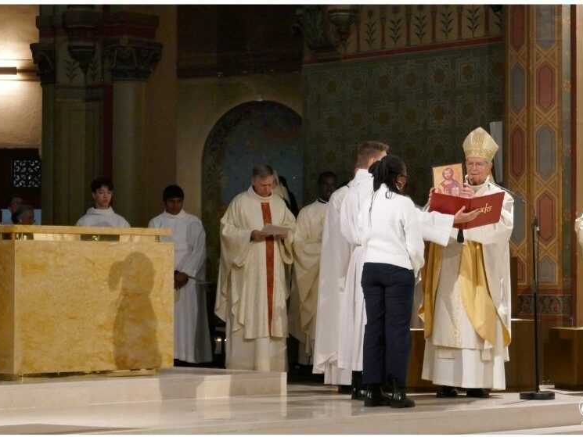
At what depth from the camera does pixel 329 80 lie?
548 inches

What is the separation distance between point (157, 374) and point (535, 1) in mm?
4437

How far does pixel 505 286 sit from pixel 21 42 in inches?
373

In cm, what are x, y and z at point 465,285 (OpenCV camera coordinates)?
(121, 47, 962)

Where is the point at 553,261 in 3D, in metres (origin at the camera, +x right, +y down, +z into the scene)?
(2.19, 0.36, 11.47)

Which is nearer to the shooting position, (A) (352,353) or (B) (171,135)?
(A) (352,353)

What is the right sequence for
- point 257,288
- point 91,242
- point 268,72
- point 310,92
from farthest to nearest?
point 268,72 → point 310,92 → point 257,288 → point 91,242

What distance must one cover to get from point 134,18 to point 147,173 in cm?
174

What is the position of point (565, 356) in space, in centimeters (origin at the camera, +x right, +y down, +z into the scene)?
(213, 107, 1068)

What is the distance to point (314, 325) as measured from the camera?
11.7 m

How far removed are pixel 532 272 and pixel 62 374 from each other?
4.28 m

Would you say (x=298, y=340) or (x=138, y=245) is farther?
(x=298, y=340)

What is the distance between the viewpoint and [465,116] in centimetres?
1284

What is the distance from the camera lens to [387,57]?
44.1 feet

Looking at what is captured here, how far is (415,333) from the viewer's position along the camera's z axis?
1023 centimetres

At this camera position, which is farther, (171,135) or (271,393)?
(171,135)

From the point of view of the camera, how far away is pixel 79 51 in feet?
50.1

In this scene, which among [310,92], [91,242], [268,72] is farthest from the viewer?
[268,72]

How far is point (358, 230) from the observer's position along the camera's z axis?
9570mm

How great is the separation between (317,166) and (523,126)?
117 inches

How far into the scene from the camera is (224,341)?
1366 centimetres

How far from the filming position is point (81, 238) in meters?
9.31

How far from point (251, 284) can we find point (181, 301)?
2.03m
